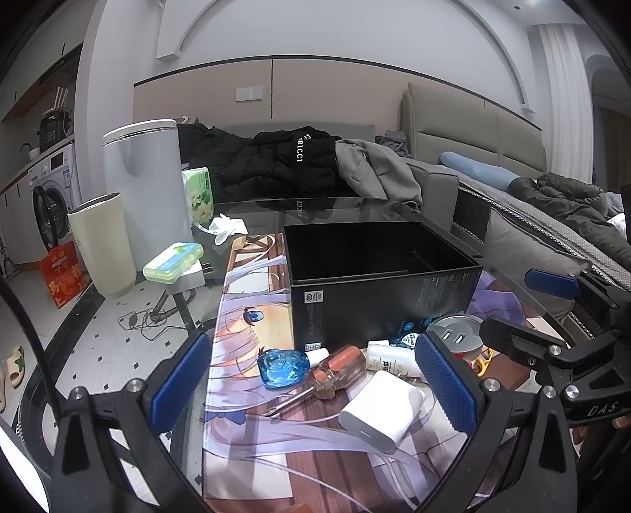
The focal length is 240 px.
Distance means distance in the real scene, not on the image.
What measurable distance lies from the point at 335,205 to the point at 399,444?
1.843 ft

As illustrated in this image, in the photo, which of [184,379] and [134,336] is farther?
[134,336]

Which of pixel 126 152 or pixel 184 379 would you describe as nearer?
pixel 184 379

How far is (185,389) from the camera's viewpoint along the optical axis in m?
0.075

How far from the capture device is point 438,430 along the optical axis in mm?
125

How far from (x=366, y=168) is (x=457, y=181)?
41.9 cm

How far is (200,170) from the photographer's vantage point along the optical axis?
0.435 meters

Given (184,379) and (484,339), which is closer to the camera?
(184,379)

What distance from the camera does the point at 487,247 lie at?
717 mm

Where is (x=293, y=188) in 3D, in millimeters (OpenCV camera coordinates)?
(-80, -285, 907)

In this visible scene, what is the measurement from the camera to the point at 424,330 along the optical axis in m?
0.208

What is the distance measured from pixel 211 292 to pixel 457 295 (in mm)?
268

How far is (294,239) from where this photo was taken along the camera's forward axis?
0.890ft

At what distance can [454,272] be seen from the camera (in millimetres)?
185

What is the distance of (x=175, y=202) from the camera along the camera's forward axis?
32.9 centimetres

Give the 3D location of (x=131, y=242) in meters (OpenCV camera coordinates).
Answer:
(-0.270, -0.029, 0.283)

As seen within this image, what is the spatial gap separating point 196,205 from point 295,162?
524 millimetres
